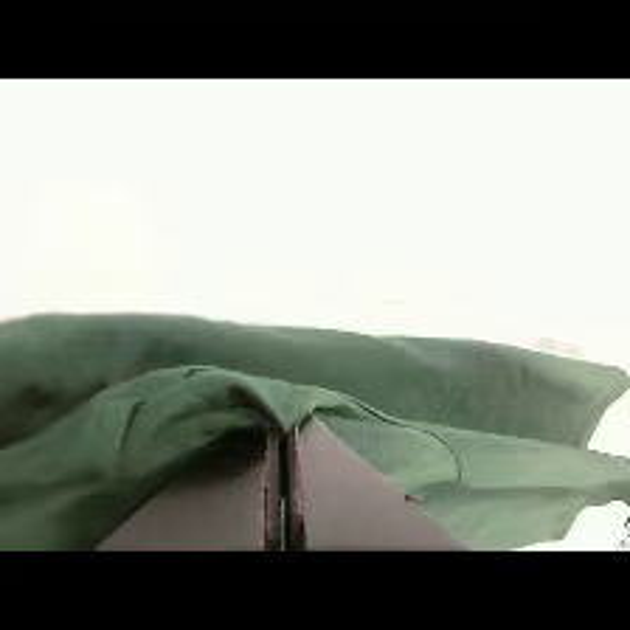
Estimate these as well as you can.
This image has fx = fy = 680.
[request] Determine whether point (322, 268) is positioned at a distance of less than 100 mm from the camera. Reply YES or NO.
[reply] NO
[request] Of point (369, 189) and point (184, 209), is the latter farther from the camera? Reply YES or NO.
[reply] NO
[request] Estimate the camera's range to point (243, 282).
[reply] 254 mm
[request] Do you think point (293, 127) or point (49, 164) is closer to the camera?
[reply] Point (49, 164)
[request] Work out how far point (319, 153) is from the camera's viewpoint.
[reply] 260 mm
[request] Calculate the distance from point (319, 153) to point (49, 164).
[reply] 109 mm
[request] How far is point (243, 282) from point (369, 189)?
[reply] 75 mm
